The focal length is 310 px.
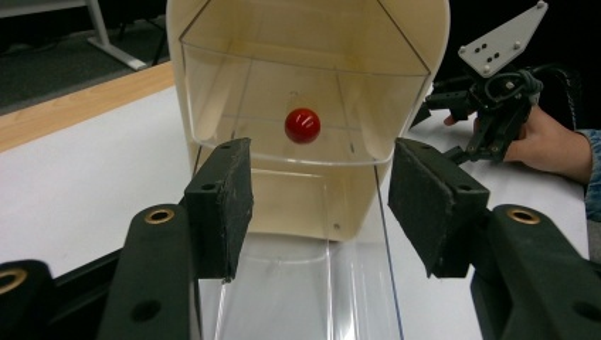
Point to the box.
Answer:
(305, 72)

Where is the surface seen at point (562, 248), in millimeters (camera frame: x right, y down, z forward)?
(52, 16, 61)

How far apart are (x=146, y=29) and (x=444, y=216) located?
9.012ft

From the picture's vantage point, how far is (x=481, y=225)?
77 mm

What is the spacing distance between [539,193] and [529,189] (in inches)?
0.44

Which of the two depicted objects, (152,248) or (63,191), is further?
(63,191)

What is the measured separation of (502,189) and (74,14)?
8.391 ft

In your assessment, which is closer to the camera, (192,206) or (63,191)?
(192,206)

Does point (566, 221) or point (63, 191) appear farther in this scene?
point (566, 221)

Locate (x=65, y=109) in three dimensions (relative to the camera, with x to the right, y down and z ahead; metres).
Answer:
(-0.293, -0.076, 0.380)

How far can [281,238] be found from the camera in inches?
10.37

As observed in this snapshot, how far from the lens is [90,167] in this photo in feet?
0.956

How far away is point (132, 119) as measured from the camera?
0.354 m

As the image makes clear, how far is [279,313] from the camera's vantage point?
0.713 feet

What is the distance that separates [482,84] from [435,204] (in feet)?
0.969

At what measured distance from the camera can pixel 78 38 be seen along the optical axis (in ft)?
6.583

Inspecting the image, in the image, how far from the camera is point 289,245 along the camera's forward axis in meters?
0.260

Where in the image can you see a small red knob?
(302, 126)

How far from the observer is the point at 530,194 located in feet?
1.170

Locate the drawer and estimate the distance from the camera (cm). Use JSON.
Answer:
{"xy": [312, 284], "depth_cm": 23.7}
